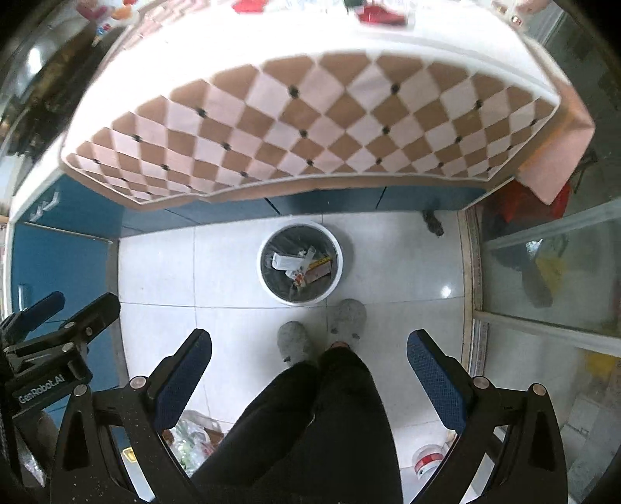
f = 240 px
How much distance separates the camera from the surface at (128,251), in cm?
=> About 105.0 centimeters
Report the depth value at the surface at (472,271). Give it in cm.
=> About 83.7 centimeters
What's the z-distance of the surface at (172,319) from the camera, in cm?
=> About 99.1 centimeters
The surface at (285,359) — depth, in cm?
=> About 84.0 centimeters
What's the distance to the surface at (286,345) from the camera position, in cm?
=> About 86.2 centimeters
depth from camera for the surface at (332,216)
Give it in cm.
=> About 93.5 centimeters
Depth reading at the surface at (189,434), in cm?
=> About 84.0 centimeters
